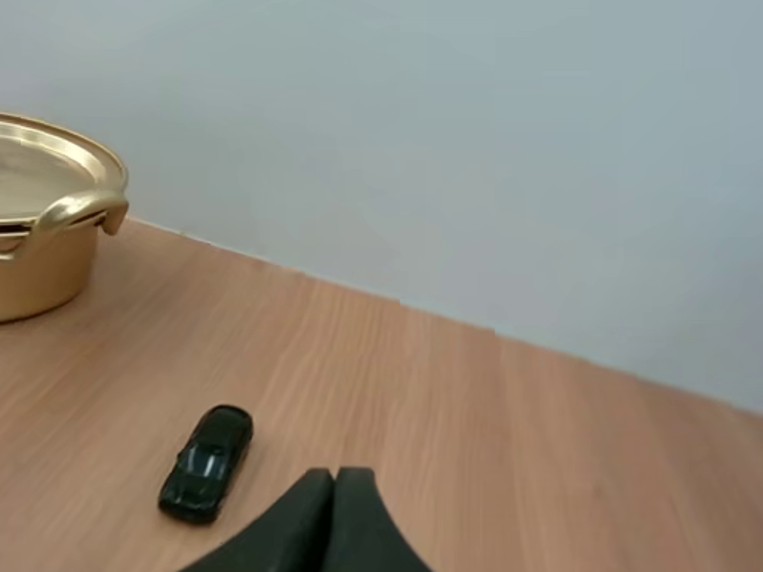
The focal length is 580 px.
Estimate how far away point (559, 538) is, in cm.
32.1
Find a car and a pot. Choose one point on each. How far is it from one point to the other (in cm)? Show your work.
Car: at (206, 464), depth ~ 27.1 cm
Pot: at (3, 221), depth ~ 28.8 cm
Gap in the image plane ~ 16.2 cm
Depth gap = 28.8 - 27.1 = 1.7 cm
Distance = sqrt(gap in the image plane**2 + depth gap**2) = sqrt(16.2**2 + 1.7**2) = 16.3 cm
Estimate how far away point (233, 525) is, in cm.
26.6
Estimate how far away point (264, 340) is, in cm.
39.5
